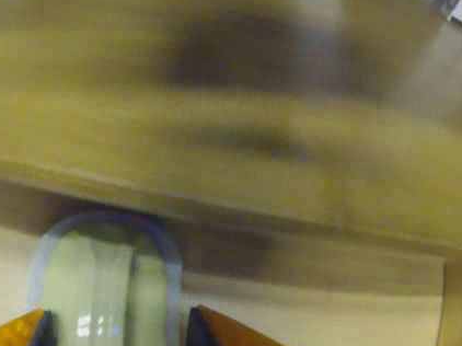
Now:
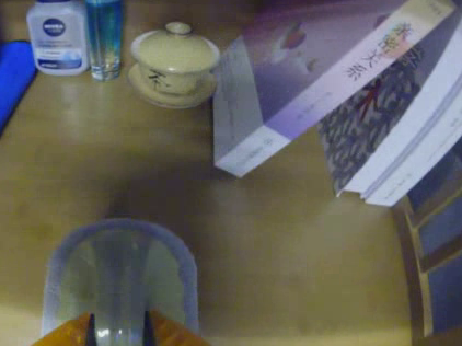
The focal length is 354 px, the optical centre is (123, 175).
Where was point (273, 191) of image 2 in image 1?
[374, 3]
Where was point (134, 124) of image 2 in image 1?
out of view
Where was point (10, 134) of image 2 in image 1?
out of view
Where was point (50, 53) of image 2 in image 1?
out of view
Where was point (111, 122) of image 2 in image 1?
out of view
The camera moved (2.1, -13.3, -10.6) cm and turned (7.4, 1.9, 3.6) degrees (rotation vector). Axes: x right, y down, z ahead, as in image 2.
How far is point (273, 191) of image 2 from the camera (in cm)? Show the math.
Same point in image 1: (374, 3)
Lens distortion: too large to triangulate
Depth by eye ≈ 27.2 cm
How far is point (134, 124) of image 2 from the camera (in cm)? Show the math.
Same point in image 1: out of view, so can't triangulate
Depth by eye ≈ 32.4 cm
